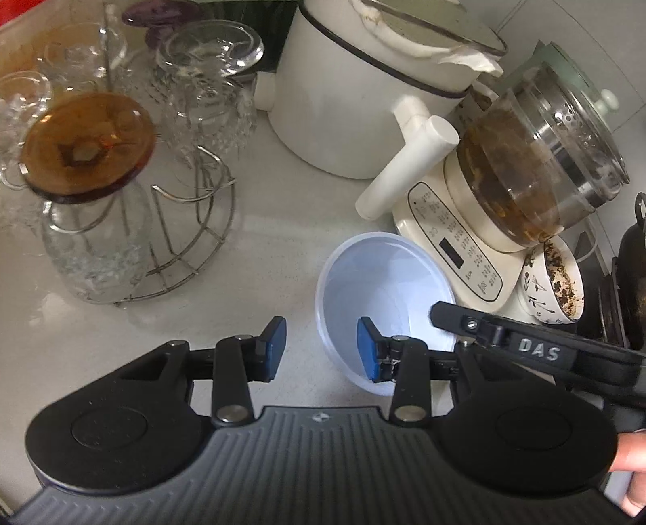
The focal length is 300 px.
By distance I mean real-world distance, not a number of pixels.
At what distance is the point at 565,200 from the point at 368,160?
0.194 m

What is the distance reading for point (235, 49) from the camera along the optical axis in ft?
0.441

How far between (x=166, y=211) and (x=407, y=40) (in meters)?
0.209

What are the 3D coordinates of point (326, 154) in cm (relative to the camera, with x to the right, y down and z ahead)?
(0.3, -8.9, 26.3)

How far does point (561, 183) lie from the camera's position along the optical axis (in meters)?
0.200

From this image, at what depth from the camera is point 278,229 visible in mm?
246

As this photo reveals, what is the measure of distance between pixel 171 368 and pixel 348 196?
238 millimetres

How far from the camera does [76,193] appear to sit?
7.4cm

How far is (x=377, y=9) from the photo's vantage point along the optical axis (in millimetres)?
140

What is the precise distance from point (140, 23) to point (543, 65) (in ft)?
1.045

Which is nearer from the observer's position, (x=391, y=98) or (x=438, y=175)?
(x=391, y=98)

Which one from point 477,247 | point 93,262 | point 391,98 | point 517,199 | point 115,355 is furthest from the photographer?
point 477,247

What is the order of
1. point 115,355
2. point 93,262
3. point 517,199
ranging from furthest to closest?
point 517,199
point 115,355
point 93,262

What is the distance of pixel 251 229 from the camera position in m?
0.237

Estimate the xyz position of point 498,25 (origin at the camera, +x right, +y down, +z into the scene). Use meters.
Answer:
(0.463, -0.598, 0.519)

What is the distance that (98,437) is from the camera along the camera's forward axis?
0.134ft

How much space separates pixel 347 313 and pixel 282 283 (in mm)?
56

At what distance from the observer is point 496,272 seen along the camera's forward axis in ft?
0.908

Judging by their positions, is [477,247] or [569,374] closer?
[569,374]

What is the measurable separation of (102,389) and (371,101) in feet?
0.735

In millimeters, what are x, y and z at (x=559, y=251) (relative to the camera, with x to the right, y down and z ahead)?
(332, -2, 329)

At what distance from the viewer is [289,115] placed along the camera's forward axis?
0.819 ft
